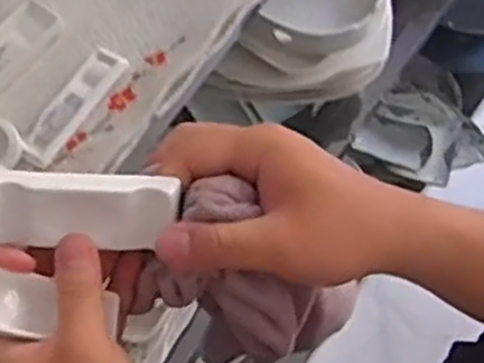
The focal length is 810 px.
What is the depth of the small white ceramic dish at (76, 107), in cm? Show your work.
Edge pixels: (118, 55), (31, 157)
Actual span ≈ 10.2 cm
Span in pixels = sqrt((118 - 31)^2 + (157 - 55)^2) = 134 px
Depth = focal length * actual span / span in pixels = 810 * 10.2 / 134 = 61.7 cm
